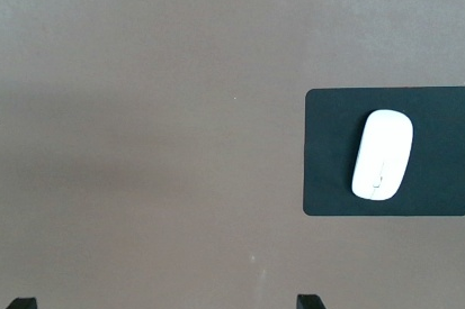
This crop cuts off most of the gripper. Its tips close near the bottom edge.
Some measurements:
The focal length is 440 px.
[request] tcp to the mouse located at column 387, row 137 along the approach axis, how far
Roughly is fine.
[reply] Around 35 centimeters forward.
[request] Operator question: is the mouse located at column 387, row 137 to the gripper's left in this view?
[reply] No.
